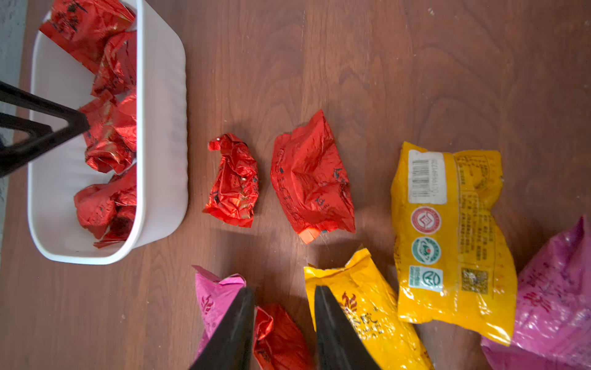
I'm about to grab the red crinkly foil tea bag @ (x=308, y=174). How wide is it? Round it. about 7 centimetres
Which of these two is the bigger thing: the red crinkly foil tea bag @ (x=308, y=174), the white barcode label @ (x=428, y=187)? the red crinkly foil tea bag
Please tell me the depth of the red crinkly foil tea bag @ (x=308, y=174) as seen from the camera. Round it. about 20 centimetres
